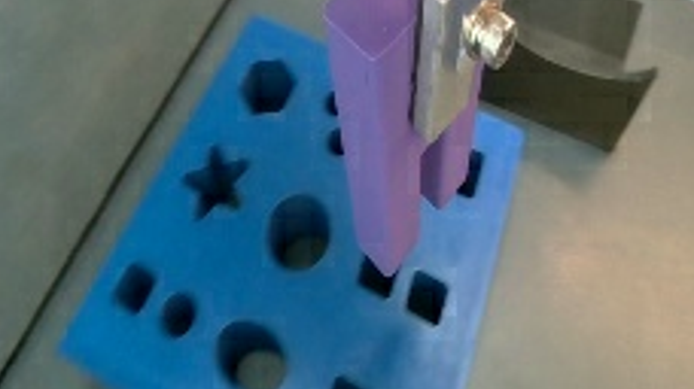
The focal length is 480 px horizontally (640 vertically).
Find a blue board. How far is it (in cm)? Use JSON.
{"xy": [238, 308], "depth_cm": 29.4}
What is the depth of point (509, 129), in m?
0.348
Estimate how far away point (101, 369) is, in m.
0.278
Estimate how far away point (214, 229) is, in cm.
31.5
